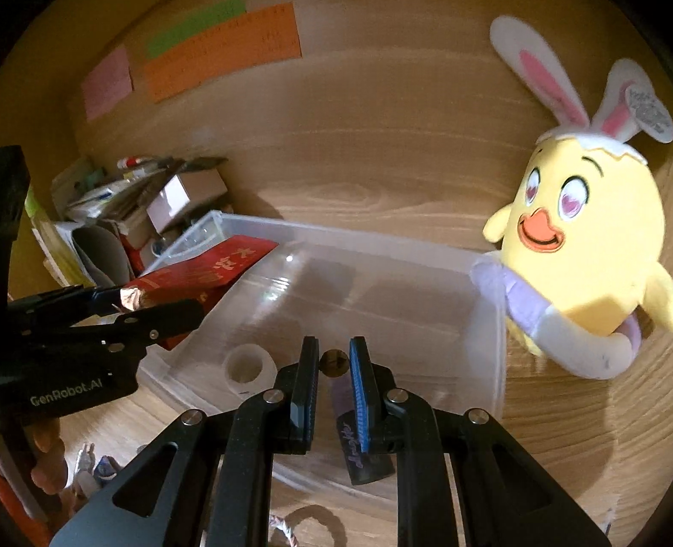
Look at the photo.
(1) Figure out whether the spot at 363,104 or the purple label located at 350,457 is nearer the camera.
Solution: The purple label located at 350,457
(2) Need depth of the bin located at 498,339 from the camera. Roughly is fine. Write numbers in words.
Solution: One hundred fifteen millimetres
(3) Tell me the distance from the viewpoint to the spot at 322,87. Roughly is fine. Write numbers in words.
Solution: Two hundred millimetres
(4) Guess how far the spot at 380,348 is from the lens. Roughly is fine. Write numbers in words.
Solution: Two hundred millimetres
